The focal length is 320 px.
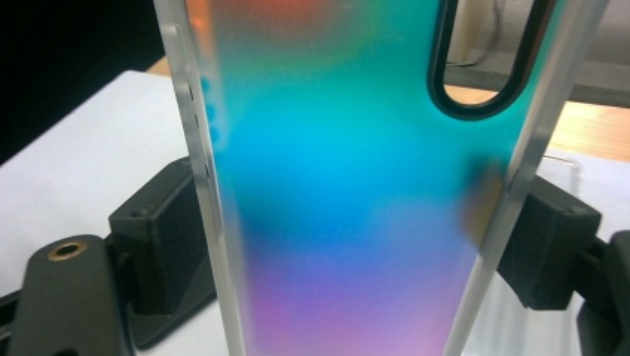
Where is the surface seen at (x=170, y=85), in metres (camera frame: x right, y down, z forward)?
(-0.236, -0.151, 0.525)

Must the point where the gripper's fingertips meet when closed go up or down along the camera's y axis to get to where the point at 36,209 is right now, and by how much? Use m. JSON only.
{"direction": "down", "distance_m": 0.034}

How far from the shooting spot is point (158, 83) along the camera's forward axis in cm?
53.5

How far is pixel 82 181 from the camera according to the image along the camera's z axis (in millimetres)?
415

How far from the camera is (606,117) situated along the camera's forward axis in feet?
1.146

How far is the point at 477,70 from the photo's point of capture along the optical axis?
4.595ft

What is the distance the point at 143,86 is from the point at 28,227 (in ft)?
0.891

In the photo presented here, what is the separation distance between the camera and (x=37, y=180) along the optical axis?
437mm

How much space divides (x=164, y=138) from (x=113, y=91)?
208 millimetres

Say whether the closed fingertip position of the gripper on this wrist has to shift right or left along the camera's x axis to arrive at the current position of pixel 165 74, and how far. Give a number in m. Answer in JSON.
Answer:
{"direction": "left", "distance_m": 0.277}

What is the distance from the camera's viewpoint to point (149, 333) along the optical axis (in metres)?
0.266

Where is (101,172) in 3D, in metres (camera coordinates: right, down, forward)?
(-0.278, -0.006, 0.419)

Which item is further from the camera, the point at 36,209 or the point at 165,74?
the point at 165,74

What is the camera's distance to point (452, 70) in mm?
1435

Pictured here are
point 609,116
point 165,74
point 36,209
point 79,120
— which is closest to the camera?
point 609,116

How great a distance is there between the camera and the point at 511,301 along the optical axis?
8.96 inches

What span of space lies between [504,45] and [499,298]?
4.758ft

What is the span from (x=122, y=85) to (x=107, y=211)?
0.958ft

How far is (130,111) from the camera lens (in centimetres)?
49.9

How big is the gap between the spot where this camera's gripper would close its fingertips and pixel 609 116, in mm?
399

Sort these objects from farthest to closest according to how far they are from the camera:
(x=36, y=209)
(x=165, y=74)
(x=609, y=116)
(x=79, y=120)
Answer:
(x=165, y=74) → (x=79, y=120) → (x=36, y=209) → (x=609, y=116)

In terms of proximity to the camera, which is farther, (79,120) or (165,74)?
(165,74)

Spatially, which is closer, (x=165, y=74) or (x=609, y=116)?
(x=609, y=116)

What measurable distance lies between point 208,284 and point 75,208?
0.756 ft

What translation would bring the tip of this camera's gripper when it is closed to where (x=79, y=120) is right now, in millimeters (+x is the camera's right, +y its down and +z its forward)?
(-386, -98, 401)

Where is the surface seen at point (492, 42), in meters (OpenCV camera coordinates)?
(0.753, -0.574, 1.356)

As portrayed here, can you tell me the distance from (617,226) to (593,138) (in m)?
0.127
